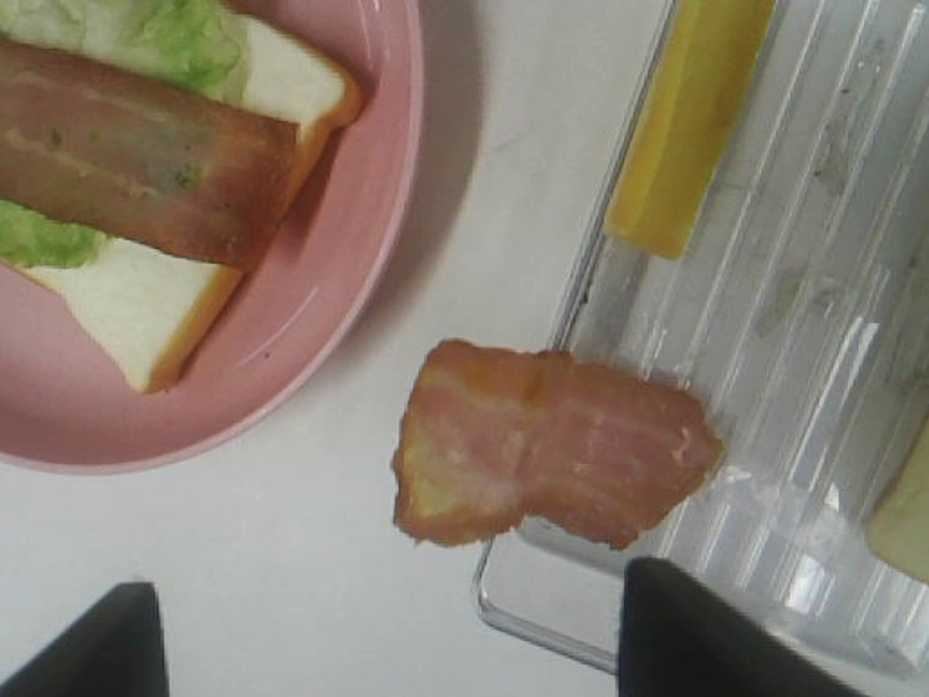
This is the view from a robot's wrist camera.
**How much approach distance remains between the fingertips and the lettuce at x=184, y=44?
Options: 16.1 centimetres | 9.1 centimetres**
16.1 centimetres

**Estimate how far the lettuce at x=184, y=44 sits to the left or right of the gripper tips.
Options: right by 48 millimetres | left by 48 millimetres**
left by 48 millimetres

